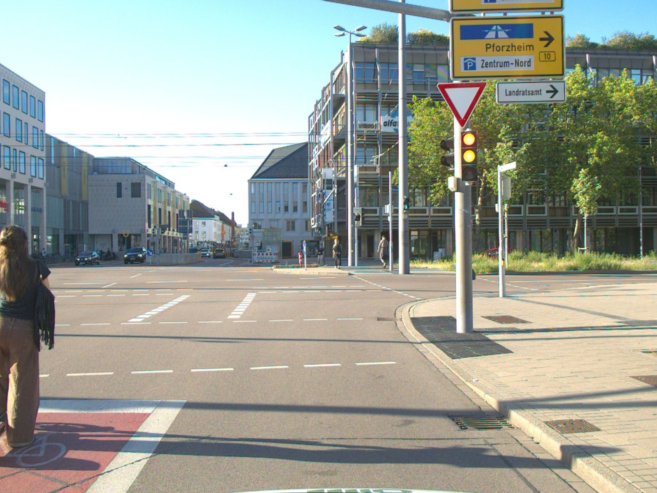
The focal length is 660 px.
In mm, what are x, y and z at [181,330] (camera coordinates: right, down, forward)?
(-2533, 1384, 11446)

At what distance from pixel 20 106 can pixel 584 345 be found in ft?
266

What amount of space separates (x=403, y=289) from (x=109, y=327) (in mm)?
11496

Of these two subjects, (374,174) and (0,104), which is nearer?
(374,174)

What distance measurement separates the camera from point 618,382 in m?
7.05

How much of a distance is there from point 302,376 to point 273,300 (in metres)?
10.1

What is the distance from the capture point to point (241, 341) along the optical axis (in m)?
10.2

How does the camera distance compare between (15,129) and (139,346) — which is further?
(15,129)

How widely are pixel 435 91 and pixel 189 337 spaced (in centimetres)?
564

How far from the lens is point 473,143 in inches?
2239

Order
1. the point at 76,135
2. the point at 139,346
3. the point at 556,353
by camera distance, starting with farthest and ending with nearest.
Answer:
the point at 76,135, the point at 139,346, the point at 556,353

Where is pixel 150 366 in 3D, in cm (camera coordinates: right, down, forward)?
(-220, 141, 821)

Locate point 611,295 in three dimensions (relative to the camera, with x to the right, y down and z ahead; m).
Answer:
(7.65, 1.26, 17.98)

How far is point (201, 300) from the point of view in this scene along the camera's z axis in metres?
17.6

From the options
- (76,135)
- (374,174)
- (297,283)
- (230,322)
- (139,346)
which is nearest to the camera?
(139,346)

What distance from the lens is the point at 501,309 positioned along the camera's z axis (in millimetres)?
14654

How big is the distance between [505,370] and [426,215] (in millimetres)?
60300

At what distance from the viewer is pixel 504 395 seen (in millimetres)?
6534

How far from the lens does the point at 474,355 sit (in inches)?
352

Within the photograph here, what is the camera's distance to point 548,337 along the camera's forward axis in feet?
34.0

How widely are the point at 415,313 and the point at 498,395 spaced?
7.81m

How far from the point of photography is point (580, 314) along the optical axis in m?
13.5

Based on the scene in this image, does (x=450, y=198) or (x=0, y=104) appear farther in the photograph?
(x=0, y=104)
